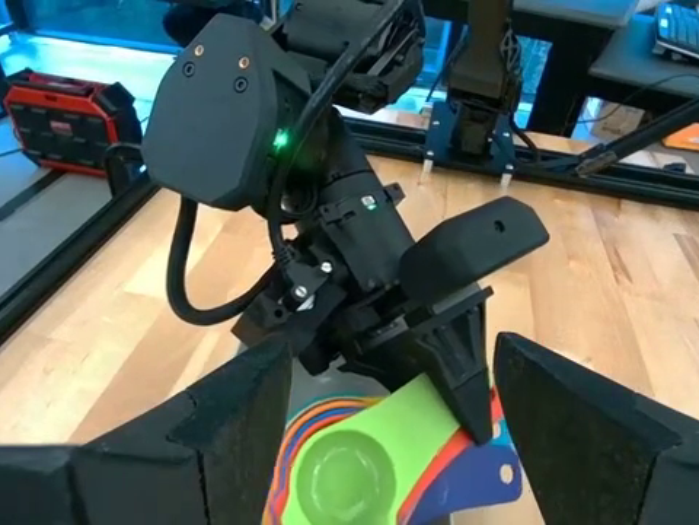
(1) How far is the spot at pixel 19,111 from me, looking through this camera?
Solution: 196.5 cm
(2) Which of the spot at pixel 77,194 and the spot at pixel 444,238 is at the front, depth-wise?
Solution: the spot at pixel 444,238
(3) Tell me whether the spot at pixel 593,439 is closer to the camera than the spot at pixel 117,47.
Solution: yep
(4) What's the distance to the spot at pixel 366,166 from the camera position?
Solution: 27.1 cm
